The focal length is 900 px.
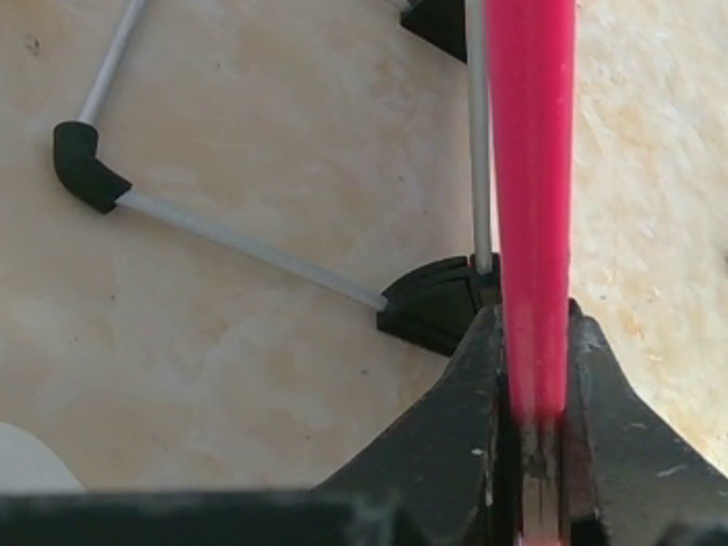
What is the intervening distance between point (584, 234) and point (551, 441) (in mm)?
273

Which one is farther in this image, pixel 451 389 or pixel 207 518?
pixel 451 389

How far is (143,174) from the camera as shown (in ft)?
0.870

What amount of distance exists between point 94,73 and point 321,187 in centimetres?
7.5

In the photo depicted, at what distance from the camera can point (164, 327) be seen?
9.64 inches

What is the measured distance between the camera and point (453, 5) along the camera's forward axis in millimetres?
363

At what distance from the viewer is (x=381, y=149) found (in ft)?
1.069

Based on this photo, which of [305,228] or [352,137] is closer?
[305,228]

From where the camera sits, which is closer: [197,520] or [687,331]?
[197,520]

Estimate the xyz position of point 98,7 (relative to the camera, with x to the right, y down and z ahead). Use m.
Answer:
(-0.079, -0.081, 0.288)

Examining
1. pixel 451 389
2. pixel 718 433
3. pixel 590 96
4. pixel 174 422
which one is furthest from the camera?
pixel 590 96

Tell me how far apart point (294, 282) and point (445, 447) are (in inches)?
7.18

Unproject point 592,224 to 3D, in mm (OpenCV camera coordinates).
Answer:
(99, -21, 377)

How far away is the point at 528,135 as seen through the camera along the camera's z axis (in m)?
0.075

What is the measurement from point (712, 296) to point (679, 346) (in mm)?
51

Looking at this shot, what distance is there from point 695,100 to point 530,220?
0.467 meters

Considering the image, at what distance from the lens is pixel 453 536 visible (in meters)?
0.068

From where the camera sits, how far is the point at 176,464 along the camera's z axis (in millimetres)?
229

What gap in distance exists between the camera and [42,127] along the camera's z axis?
0.840 ft

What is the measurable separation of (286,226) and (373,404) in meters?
0.061

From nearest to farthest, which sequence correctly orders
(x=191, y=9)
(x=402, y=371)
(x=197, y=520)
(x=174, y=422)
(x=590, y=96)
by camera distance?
(x=197, y=520)
(x=174, y=422)
(x=402, y=371)
(x=191, y=9)
(x=590, y=96)

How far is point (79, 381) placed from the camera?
0.743ft

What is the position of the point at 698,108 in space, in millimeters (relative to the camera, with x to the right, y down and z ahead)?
(196, -97, 497)
